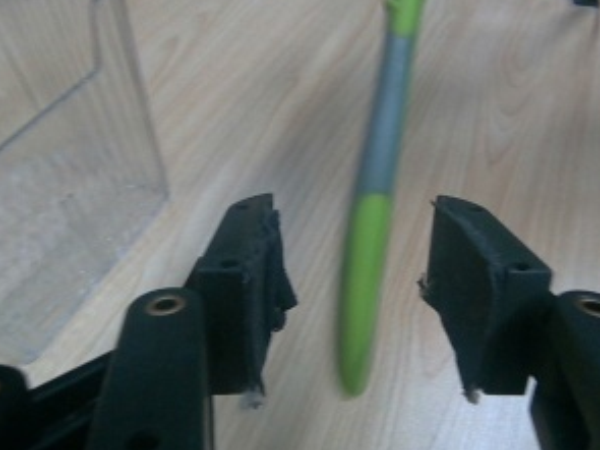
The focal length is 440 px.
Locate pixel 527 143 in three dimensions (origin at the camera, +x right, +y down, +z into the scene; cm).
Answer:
(13.2, -4.7, 25.0)

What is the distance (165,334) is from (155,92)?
0.236 meters

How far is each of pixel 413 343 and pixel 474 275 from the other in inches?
4.37

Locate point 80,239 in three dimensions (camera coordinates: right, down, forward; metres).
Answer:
(-0.085, 0.005, 0.173)

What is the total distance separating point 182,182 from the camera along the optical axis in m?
0.230

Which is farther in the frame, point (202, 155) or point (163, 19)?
point (163, 19)

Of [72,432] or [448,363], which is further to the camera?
[448,363]

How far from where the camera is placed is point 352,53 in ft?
0.975

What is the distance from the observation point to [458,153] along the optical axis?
244 millimetres

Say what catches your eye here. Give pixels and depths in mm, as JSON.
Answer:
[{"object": "green toothbrush", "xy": [369, 249], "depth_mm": 207}]

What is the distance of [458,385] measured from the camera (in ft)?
0.563

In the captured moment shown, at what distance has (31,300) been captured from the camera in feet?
0.533

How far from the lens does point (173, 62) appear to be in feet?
0.948

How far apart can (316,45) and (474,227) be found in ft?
0.822

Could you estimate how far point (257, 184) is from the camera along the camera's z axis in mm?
230

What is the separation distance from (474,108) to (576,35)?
13.0 centimetres

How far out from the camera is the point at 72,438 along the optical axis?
64mm

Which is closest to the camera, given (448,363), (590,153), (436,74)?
(448,363)
